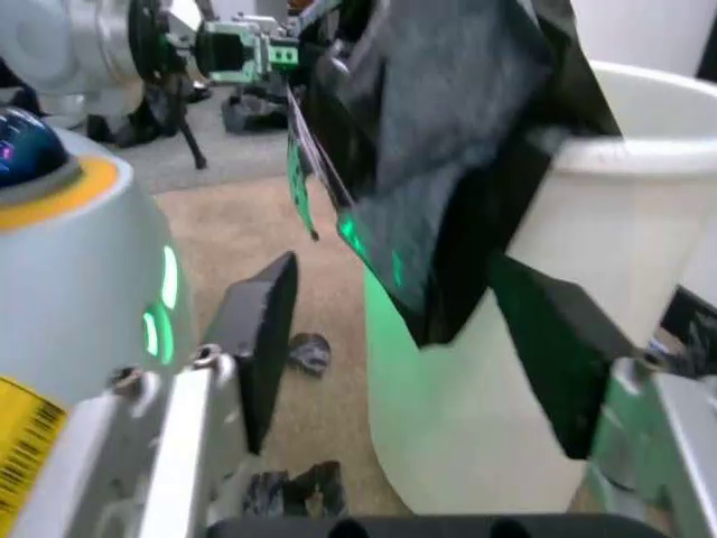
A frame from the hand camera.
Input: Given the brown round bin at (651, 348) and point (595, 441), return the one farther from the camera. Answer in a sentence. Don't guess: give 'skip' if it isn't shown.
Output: skip
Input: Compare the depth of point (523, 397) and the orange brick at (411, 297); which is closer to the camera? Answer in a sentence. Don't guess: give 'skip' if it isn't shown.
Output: skip
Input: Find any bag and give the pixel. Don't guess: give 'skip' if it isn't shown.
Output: (448, 167)
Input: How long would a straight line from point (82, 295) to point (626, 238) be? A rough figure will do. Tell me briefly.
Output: About 261 mm, straight-line.
